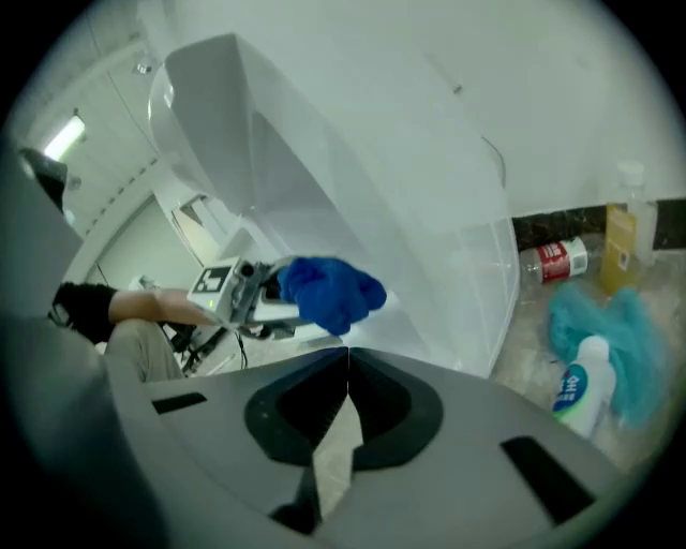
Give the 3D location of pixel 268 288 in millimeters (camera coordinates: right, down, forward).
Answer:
(-102, 23, 205)

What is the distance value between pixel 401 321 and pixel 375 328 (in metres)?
0.053

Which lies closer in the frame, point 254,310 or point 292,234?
point 254,310

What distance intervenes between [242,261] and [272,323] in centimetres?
9.7

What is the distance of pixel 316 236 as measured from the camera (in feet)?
1.020

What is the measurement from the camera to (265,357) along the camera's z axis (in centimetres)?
62.3

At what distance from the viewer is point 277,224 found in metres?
0.283

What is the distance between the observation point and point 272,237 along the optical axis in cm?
29.5

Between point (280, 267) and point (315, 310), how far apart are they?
0.348ft

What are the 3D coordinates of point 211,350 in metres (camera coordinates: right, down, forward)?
(-1.848, 1.089, 1.753)

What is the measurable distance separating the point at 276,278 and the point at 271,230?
0.410 feet

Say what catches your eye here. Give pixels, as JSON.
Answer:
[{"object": "teal rag", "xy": [631, 332]}, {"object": "white bottle", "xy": [581, 387]}]

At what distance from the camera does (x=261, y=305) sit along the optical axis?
183 millimetres

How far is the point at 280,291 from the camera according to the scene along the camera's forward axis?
0.700 ft

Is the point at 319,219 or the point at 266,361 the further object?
the point at 266,361

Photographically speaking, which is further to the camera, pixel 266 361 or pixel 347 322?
pixel 266 361

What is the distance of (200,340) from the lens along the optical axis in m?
1.844

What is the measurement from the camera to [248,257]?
0.381 meters
